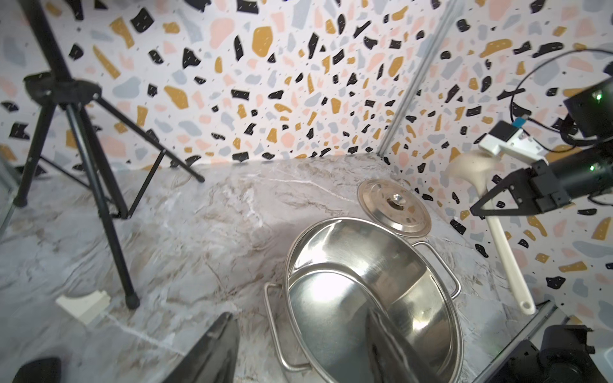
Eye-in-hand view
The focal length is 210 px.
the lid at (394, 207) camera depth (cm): 71.0
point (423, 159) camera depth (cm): 85.6
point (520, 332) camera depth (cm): 51.6
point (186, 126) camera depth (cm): 59.6
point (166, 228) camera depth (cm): 48.2
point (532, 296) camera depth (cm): 64.0
